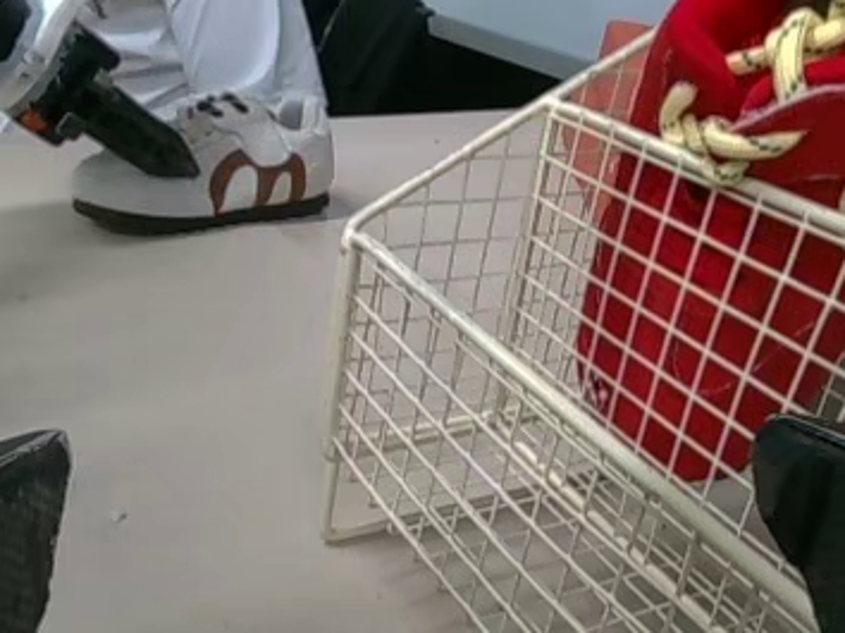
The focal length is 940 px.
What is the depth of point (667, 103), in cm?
22.6
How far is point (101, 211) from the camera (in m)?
0.50
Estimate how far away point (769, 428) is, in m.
0.10
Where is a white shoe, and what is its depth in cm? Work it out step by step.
Pixel: (268, 161)
Endpoints: (194, 102), (210, 228)
Size in pixels = sqrt((210 - 194)**2 + (228 - 102)**2) = 127 px
Physical size ~ 7.0 cm
Depth = focal length * physical size / size in pixels = 940 * 7.0 / 127 = 51.8 cm
